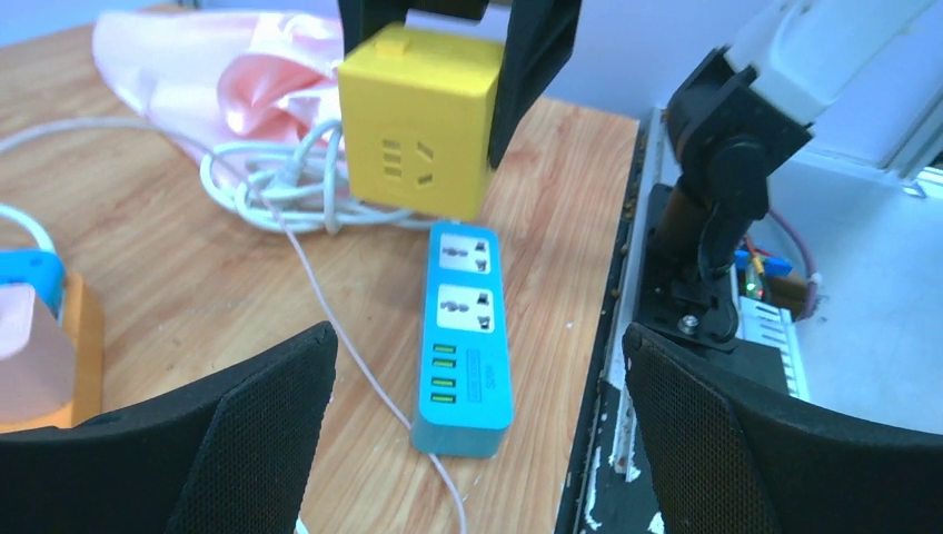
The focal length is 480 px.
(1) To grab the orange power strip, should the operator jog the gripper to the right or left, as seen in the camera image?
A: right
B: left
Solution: B
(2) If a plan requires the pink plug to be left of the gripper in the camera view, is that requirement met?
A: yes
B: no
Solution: A
